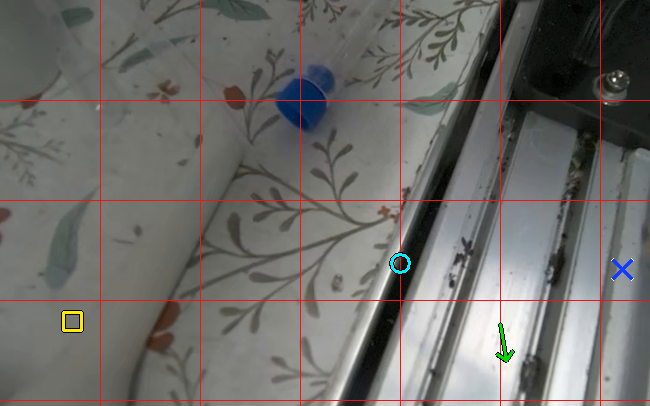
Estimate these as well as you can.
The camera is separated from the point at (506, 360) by 11.2 centimetres.
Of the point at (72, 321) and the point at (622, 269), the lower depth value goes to the point at (622, 269).
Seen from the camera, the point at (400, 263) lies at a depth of 12.9 centimetres.
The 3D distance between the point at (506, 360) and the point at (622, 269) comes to 5.0 centimetres.
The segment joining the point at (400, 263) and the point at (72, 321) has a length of 9.8 centimetres.
